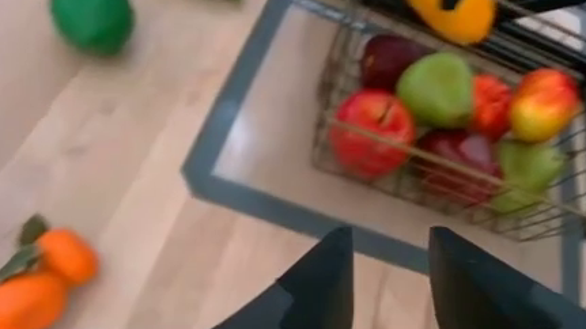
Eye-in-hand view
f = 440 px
**Question:** Is the matte green pear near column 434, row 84 too wide for the jaws at an opening of 88 millimeters?
**Answer:** no

**Question:** So in this shot, is the matte green pear right or left of the green ball-shaped fruit near column 90, row 4?
**Answer:** right

**Question:** To reach the green ball-shaped fruit near column 90, row 4, which vertical direction in the picture must the matte green pear travel?
**Answer:** up

